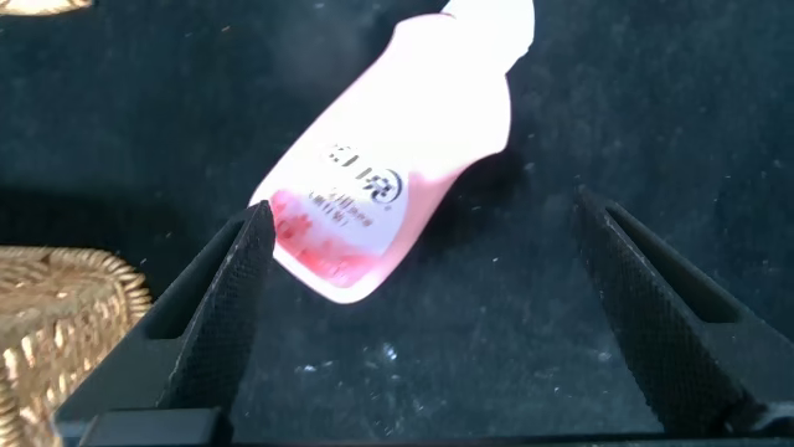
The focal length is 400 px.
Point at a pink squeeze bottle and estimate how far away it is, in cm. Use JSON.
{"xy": [354, 188], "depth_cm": 13.0}
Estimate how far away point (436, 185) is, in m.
0.133
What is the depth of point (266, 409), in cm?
18.1
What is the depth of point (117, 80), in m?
0.157
